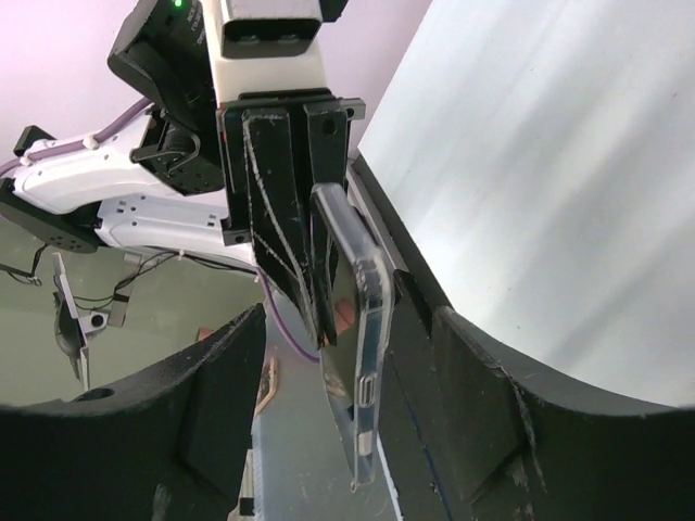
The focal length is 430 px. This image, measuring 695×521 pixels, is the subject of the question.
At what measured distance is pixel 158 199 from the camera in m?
0.494

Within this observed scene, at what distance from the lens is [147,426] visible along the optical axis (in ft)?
0.200

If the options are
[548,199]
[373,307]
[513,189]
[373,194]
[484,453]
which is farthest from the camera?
[373,194]

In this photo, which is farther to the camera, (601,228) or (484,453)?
(601,228)

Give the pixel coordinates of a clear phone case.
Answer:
(369,326)

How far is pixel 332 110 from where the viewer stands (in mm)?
215

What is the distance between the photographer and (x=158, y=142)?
1.119 ft

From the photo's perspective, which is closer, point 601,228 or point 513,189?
point 601,228

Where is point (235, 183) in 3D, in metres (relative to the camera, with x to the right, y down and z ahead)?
(-0.065, -0.044, 0.235)

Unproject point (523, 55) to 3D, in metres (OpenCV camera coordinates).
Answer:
(0.170, -0.206, 0.418)

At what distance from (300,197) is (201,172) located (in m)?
0.148

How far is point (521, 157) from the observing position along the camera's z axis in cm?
38.5

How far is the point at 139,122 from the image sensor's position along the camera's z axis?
0.368m

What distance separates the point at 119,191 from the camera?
1.328 ft

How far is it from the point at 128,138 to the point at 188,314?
647 mm

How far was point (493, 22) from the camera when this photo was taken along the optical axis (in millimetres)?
480

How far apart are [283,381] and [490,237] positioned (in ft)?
1.668

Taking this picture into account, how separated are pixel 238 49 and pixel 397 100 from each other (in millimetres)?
503
